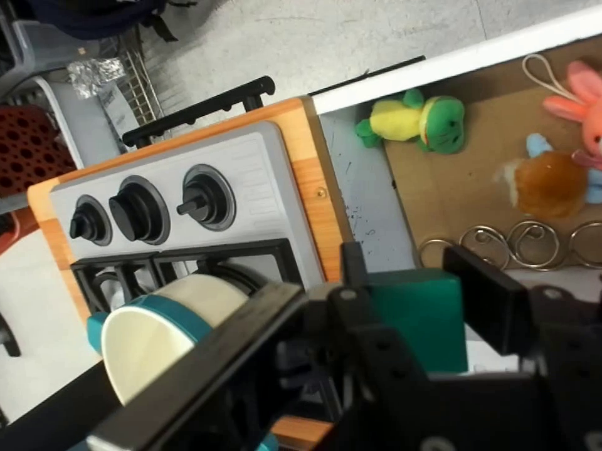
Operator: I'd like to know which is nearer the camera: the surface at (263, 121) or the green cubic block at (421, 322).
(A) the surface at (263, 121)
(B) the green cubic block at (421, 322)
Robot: B
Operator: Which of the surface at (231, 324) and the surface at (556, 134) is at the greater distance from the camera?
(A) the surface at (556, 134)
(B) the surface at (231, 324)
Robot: A
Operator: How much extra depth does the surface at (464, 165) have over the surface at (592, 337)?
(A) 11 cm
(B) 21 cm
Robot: B
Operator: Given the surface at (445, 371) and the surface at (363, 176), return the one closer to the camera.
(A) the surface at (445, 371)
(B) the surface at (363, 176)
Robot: A
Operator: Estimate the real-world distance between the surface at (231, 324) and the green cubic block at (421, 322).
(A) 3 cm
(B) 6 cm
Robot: B
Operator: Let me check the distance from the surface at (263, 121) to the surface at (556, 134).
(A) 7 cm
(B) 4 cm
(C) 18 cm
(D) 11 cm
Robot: C
